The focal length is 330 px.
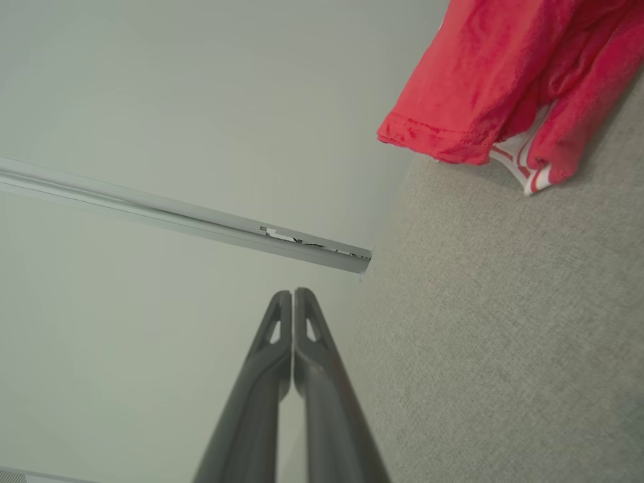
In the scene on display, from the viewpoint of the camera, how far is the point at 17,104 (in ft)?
1.93

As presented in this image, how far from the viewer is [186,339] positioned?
83.3 cm

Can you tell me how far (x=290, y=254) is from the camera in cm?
79.0

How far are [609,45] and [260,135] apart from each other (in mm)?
581

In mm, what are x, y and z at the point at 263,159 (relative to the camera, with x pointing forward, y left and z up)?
(693, 125, 170)

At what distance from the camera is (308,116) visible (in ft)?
2.21

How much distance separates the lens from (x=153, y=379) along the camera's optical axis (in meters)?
0.86

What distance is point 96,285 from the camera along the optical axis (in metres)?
0.75

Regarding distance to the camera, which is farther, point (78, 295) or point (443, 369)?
point (78, 295)

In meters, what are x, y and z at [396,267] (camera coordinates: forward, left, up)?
(0.357, -0.076, -0.028)

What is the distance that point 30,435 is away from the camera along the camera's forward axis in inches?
34.48

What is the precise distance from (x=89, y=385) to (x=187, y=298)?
0.42 m

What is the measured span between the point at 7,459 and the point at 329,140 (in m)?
1.41

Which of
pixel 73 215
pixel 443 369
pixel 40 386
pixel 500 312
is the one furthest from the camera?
pixel 40 386

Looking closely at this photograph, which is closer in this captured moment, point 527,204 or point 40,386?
point 527,204

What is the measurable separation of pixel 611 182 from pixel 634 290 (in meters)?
0.05

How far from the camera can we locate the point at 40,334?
771mm

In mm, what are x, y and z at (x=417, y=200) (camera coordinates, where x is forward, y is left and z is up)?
(364, -98, 43)

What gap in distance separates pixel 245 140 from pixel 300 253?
281 mm

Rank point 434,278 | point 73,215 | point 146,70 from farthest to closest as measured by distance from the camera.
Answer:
point 73,215 → point 146,70 → point 434,278

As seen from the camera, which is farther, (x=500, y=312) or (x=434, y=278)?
(x=434, y=278)

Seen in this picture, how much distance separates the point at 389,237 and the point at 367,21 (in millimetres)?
439

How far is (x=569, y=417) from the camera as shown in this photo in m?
0.15
